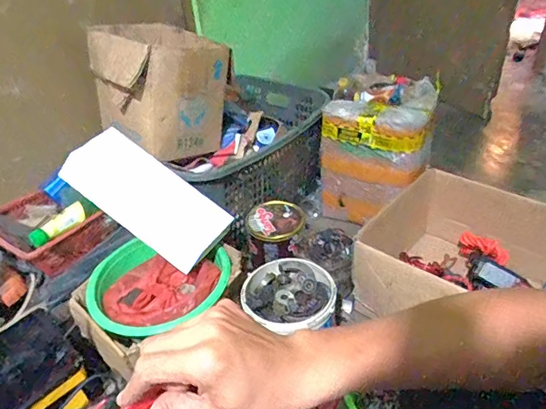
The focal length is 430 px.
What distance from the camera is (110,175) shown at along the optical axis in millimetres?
895

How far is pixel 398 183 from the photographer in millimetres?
1145

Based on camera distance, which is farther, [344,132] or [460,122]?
[460,122]

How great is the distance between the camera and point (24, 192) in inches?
41.25

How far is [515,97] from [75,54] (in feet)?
5.441

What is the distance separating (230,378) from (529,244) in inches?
35.71

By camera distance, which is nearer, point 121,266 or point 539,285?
point 121,266

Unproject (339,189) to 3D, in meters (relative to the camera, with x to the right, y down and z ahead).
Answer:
(0.184, -0.041, 1.204)

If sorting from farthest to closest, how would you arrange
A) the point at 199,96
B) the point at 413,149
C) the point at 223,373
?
the point at 413,149 → the point at 199,96 → the point at 223,373

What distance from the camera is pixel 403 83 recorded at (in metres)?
1.216

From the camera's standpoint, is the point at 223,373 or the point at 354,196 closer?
the point at 223,373

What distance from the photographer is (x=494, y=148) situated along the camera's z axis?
144.9cm

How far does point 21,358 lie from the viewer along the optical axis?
68.8 centimetres

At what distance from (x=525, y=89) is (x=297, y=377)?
6.209 ft

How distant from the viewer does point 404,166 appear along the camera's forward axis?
3.581 ft

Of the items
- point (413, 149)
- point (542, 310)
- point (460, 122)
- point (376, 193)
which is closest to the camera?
point (542, 310)

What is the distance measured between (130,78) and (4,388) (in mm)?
584

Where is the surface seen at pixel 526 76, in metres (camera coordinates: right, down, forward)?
(1.008, -0.508, 1.724)

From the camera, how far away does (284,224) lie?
106.5cm

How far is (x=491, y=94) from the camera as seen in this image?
65.94 inches

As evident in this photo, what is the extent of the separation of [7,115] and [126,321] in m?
0.576

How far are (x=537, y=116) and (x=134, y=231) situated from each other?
3.898 feet

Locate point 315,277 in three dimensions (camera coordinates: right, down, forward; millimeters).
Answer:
(86, 147, 875)
